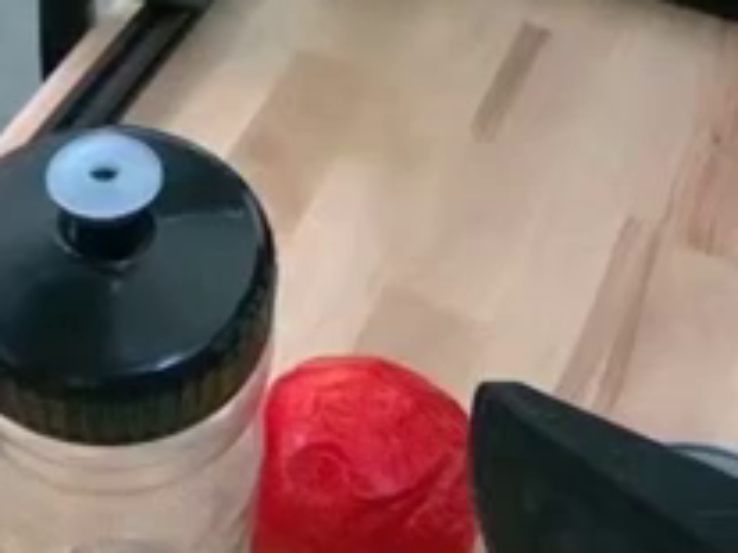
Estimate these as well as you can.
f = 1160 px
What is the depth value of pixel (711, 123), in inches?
23 in, roughly.
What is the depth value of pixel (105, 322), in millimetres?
Depth: 209 mm.
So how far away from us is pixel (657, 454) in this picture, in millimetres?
Approximately 97 mm.
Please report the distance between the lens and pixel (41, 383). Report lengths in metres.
0.21 m or so.
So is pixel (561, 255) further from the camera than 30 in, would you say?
no
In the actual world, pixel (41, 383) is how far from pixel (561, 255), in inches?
Straight line: 13 in.
